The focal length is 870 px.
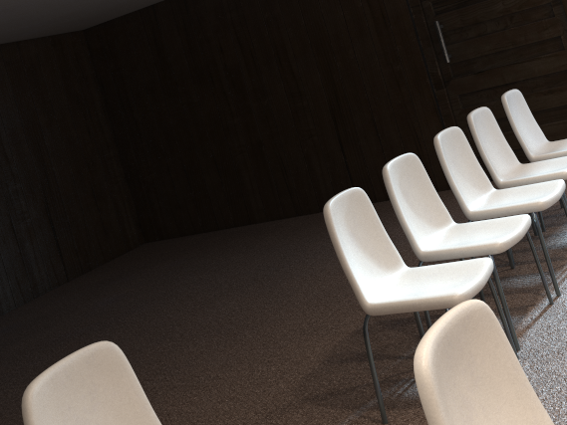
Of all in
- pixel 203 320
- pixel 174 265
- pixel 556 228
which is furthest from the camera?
pixel 174 265

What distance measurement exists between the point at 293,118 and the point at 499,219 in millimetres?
4355

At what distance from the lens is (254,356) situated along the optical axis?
5044 millimetres

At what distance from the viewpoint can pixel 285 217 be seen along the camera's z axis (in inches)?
348

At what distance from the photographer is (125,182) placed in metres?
9.84

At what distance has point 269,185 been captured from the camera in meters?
8.85

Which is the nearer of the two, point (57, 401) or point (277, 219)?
point (57, 401)

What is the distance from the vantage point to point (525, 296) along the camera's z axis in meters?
4.62

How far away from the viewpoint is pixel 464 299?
345 cm

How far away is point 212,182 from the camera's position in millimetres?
9223

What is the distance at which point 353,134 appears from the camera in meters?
8.15

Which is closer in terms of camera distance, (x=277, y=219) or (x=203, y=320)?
(x=203, y=320)

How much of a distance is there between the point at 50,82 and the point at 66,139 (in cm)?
62

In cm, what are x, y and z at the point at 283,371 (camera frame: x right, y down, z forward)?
(0, 79, 468)

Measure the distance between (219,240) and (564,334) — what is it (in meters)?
5.16

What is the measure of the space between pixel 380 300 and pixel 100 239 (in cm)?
624

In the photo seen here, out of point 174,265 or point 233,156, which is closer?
point 174,265

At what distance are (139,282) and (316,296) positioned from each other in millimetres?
2632

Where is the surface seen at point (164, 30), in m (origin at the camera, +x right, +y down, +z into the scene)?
(-1.24, -1.88, 8.98)

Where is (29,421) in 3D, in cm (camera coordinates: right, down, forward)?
(-64, 52, 241)

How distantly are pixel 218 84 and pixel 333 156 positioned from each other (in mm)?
1446

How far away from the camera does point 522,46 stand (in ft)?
23.2

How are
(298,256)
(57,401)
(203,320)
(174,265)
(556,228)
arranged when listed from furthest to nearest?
(174,265) > (298,256) > (203,320) > (556,228) > (57,401)
